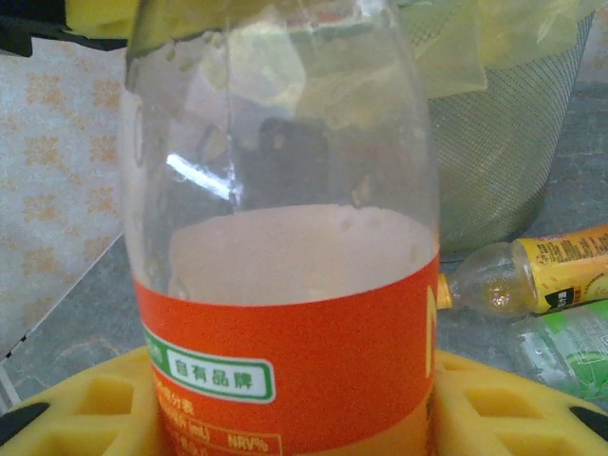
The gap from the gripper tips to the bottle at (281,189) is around 6 cm.
